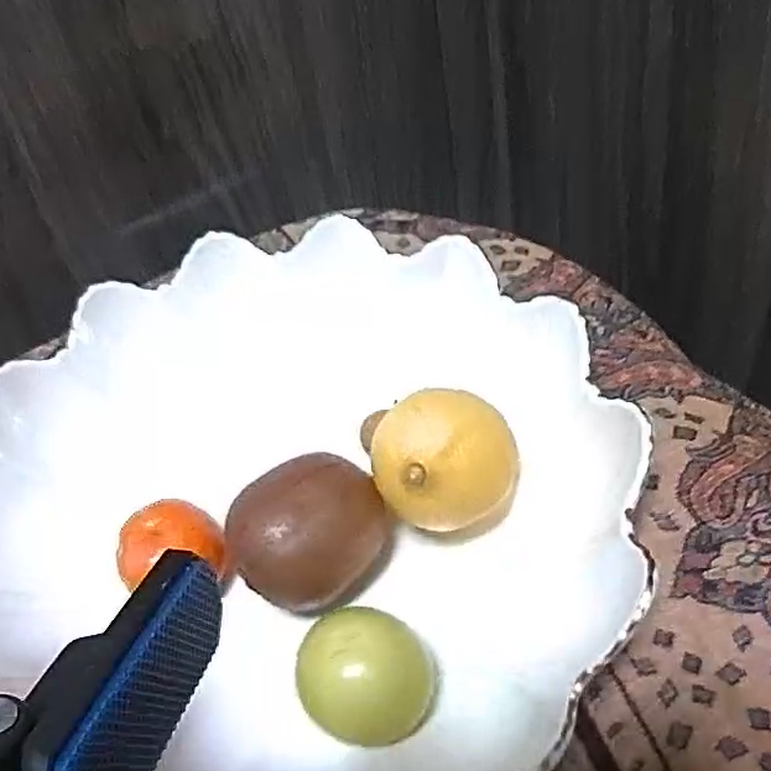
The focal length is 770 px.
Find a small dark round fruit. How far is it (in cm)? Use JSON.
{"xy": [312, 525], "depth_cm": 25.7}
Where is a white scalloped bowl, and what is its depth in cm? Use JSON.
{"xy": [194, 385], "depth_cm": 34.0}
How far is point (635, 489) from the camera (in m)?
0.250
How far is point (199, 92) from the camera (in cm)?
43.0
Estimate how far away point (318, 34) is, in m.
0.453
